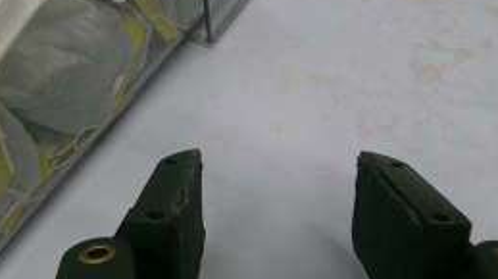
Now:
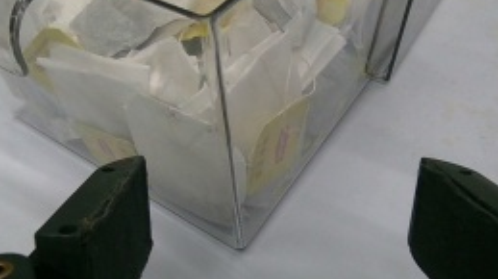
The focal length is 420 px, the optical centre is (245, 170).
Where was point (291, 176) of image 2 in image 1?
[27, 200]
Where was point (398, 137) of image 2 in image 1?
[212, 123]
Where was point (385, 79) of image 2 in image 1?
[207, 40]
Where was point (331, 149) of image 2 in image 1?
[117, 146]
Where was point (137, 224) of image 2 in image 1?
on the gripper
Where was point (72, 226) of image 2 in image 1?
on the gripper
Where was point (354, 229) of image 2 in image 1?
hidden
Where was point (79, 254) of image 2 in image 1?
on the gripper
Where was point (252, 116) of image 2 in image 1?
out of view
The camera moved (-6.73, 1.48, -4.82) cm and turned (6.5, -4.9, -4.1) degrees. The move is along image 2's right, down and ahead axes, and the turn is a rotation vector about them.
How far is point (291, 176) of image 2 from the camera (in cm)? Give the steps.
Match in image 1: (27, 200)
Lens distortion: small
Corrected for the turn = (27, 200) rotated by (-6.5, 4.9, 4.1) degrees = (65, 232)
Parallax in x = 65 - 291 = -226 px
Pixels from centre = 65 - 245 = -180 px
Depth = (focal length × move right - pixels from centre × move ahead) / parallax = (420 × (-6.73) - (-180) × (-4.82)) / (-226) = (-2826.6 - 867.6) / (-226) = -3694.2 / (-226) = 16.3 cm
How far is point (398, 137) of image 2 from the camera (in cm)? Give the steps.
Match in image 1: (212, 123)
Lens distortion: small
Corrected for the turn = (212, 123) rotated by (-6.5, 4.9, 4.1) degrees = (250, 170)
Parallax in x = 250 - 398 = -148 px
Pixels from centre = 250 - 245 = 5 px
Depth = (focal length × move right - pixels from centre × move ahead) / parallax = (420 × (-6.73) - 5 × (-4.82)) / (-148) = (-2826.6 - (-24.1)) / (-148) = -2802.5 / (-148) = 18.9 cm
